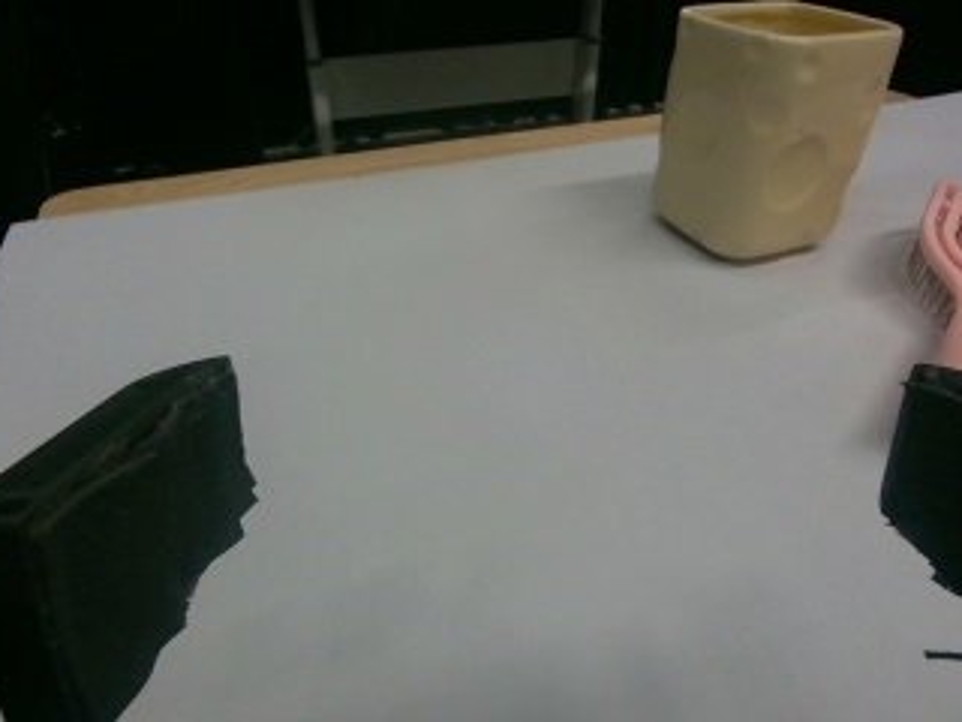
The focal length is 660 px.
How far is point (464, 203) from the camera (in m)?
0.401
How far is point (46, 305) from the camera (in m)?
0.303
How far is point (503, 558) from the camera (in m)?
0.199
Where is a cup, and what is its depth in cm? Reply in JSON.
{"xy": [783, 67], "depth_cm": 28.1}
